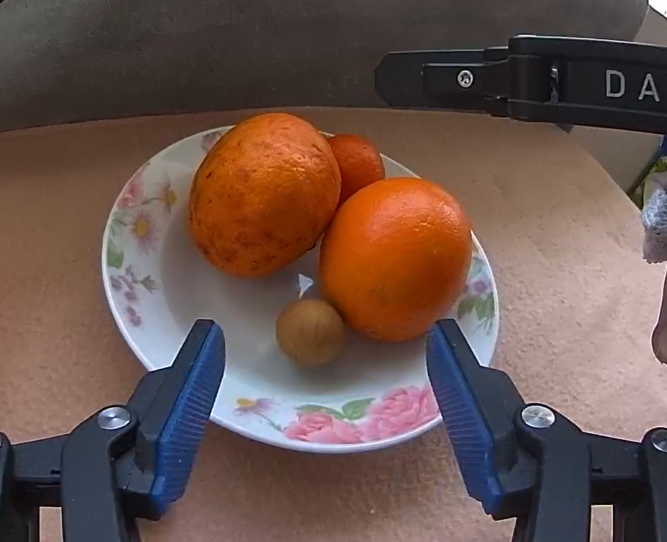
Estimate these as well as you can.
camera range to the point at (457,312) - 209mm
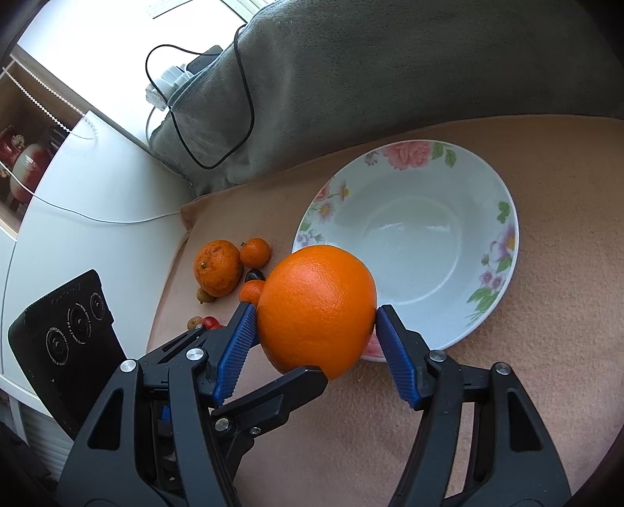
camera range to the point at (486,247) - 124mm
